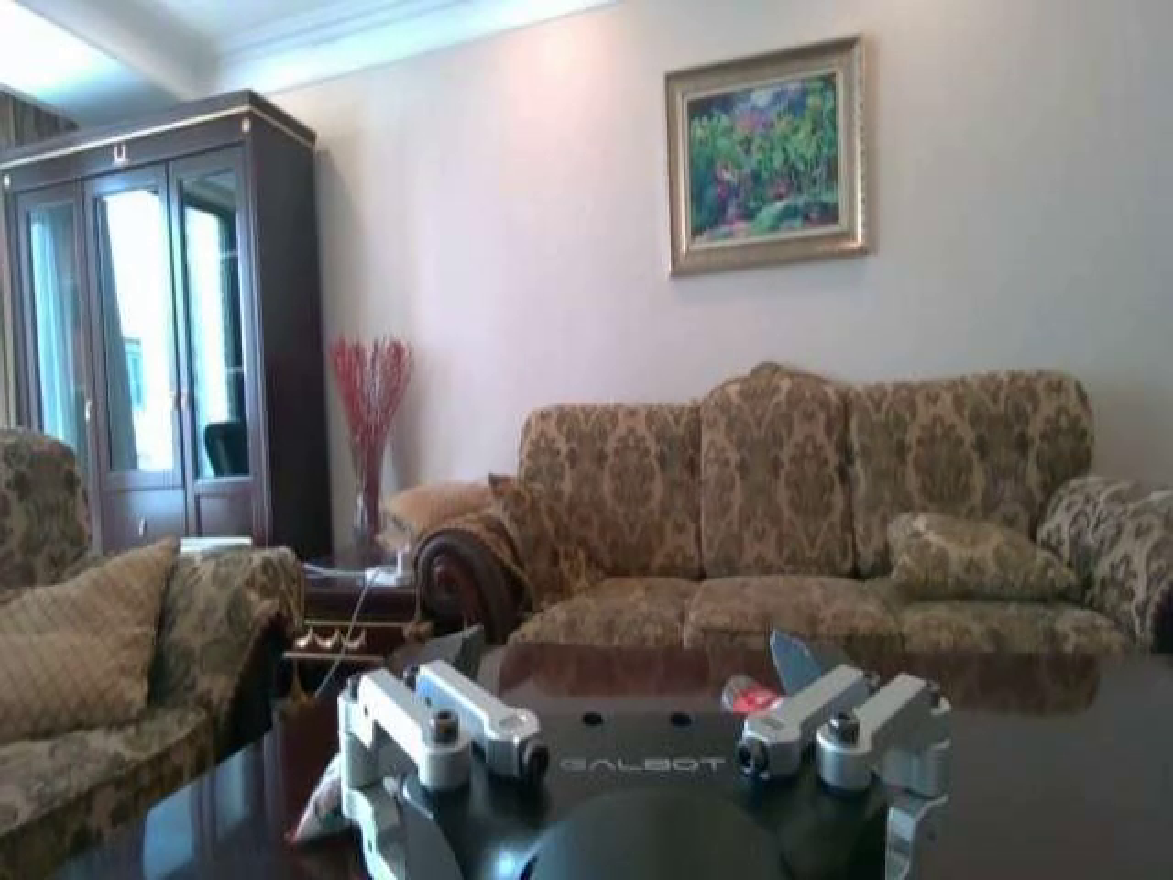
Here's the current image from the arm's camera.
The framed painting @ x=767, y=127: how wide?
77.2 cm
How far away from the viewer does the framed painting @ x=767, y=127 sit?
245.1 cm
